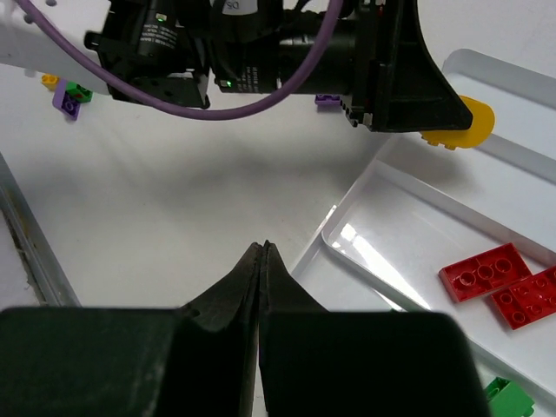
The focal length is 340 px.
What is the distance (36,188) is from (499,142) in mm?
598

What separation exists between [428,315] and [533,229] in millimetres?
359

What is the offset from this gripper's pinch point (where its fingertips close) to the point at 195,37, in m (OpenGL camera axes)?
(-0.049, 0.136, -0.079)

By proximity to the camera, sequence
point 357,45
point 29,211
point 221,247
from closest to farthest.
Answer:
point 357,45, point 221,247, point 29,211

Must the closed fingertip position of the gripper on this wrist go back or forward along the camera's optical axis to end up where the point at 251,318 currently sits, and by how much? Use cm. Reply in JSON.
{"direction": "back", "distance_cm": 7.7}

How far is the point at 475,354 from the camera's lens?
0.960ft

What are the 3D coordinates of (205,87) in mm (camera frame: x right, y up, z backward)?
(-57, 99, -264)

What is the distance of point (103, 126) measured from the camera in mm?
505

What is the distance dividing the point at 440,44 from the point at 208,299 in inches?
17.85

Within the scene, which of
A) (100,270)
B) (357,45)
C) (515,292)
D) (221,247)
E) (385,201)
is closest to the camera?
(357,45)

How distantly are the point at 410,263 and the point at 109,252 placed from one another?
0.353 meters

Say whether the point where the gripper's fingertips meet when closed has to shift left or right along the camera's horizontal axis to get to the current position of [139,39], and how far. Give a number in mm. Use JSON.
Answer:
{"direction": "left", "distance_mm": 89}

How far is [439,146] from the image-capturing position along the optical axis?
366 mm

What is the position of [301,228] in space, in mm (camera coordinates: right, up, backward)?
(25, -17, -375)

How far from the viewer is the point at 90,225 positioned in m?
0.447

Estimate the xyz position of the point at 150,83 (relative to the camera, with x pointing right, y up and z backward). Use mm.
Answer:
(-94, 96, -250)

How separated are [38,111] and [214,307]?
0.637 metres

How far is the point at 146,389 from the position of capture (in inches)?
1.16

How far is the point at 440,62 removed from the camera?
15.91 inches

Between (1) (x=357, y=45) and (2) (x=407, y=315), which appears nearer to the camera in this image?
(2) (x=407, y=315)

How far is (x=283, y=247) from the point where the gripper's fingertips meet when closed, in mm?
224

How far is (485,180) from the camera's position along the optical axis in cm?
34.2

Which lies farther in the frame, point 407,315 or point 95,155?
point 95,155

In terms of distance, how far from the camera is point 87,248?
17.13 inches

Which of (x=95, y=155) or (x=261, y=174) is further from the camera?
(x=95, y=155)

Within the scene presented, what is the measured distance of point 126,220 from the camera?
0.436 m

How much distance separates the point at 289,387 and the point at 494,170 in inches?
15.25
